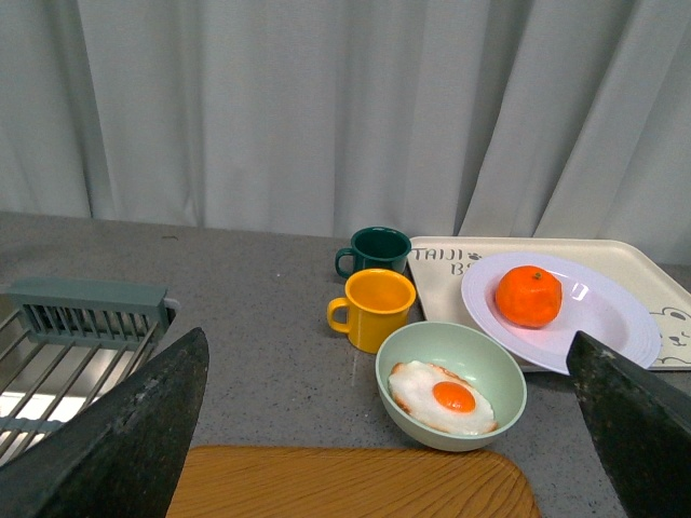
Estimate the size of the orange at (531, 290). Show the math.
Real size: about 7.0 cm
Opposite edges: (516, 322), (542, 269)
Apparent size = sqrt((542 - 516)^2 + (322 - 269)^2) = 59 px
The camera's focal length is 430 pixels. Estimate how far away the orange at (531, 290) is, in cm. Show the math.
Distance from the camera = focal length * real size / apparent size = 430 * 7.0 / 59 = 51.0 cm
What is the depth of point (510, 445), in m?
0.391
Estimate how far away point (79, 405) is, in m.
0.454
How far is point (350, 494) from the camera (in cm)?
32.9
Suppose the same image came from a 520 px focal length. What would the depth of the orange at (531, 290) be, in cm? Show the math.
Distance from the camera = focal length * real size / apparent size = 520 * 7.0 / 59 = 61.7 cm
